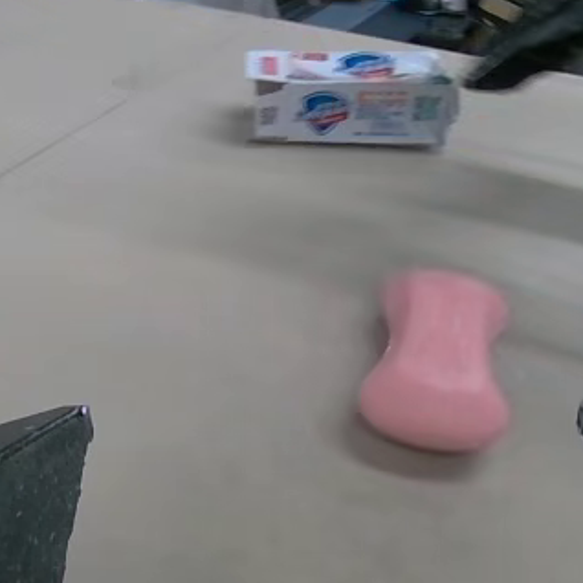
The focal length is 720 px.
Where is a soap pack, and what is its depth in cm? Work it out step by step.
Position in the image: (354, 94)
Endpoints: (255, 93), (459, 104)
Span in the image = √((459 − 255)² + (104 − 93)²) = 204 px
True span ≈ 12.1 cm
Distance = focal length × true span ÷ span in the image = 720 × 12.1 ÷ 204 = 42.7 cm
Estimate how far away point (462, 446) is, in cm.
23.9
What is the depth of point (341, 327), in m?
0.306
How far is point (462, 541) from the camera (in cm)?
22.0
